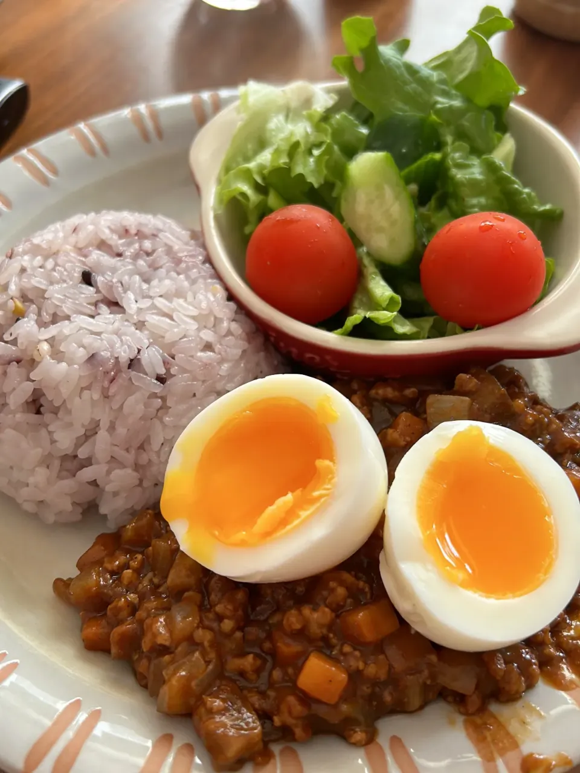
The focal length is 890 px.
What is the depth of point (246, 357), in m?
0.244
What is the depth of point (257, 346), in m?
0.248
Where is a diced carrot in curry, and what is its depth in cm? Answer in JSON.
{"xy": [370, 622], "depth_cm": 19.4}
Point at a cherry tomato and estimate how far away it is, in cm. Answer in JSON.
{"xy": [483, 269], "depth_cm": 22.0}
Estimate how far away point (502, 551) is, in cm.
18.9
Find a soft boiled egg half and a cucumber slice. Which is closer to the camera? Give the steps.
Soft boiled egg half: pixel (275, 481), depth ≈ 19.8 cm
Cucumber slice: pixel (379, 207), depth ≈ 24.0 cm
Compare the depths: 19.8 < 24.0
Closer to the camera: soft boiled egg half
